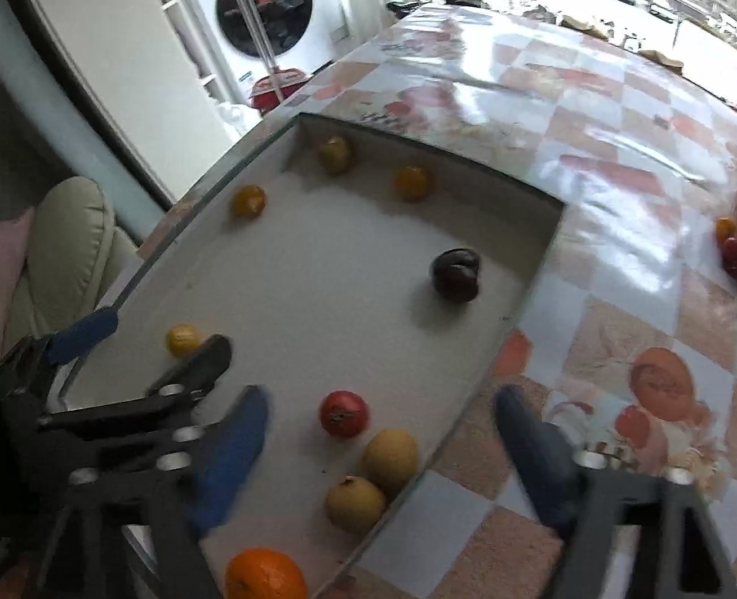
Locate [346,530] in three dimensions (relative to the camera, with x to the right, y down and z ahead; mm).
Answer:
(-11, 101, 128)

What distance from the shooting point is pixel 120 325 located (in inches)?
7.78

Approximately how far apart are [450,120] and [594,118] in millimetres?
142

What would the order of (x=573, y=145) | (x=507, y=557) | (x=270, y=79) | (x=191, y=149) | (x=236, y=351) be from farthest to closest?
(x=270, y=79) → (x=191, y=149) → (x=573, y=145) → (x=236, y=351) → (x=507, y=557)

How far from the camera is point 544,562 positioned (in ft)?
0.381

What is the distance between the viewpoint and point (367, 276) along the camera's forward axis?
202 mm

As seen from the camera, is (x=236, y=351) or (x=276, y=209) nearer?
(x=236, y=351)

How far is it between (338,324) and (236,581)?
0.474 feet

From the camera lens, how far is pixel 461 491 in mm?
143

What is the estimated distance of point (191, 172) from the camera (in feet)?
2.826

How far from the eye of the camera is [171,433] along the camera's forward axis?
0.097 m

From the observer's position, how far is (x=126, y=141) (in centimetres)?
64.1

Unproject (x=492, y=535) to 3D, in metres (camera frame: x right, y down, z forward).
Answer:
(0.058, 0.113, 0.129)

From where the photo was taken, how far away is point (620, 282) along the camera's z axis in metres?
0.172

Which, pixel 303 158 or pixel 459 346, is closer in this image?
pixel 459 346

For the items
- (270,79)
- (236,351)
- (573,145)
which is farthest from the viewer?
(270,79)

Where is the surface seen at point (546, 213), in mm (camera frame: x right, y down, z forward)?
(100, -49, 172)

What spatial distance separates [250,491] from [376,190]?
0.665 ft

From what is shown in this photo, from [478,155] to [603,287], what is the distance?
0.132m

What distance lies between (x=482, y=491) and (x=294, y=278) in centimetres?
16.0

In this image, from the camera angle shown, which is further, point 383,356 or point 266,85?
point 266,85

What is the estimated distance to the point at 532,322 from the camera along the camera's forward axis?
0.570ft

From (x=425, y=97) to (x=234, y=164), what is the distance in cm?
18.7
